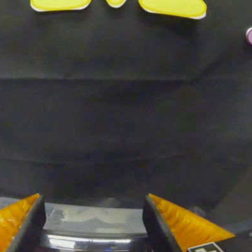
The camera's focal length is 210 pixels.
What's the straight distance from the spot at pixel (208, 177) over to the black cloth wall near (94, 110)? I need it in inches.
=> Approximately 24.1 inches
Checking: how far is the black cloth wall near (94, 110) from my camera right now? I need it in inches.
=> Approximately 19.9 inches
Which has the larger depth value, the spot at pixel (13, 151) or the spot at pixel (52, 41)?
=> The spot at pixel (13, 151)
Tell me the distance between the spot at pixel (92, 134) and the spot at pixel (23, 92). I need it in inches.
=> Approximately 8.8 inches
How far is the spot at pixel (208, 177) from where the picture was taken? I need it in inches.
=> Approximately 31.8 inches
How far away does the spot at pixel (23, 92) sit from the point where this was shot? I need it in inches.
=> Approximately 17.2 inches
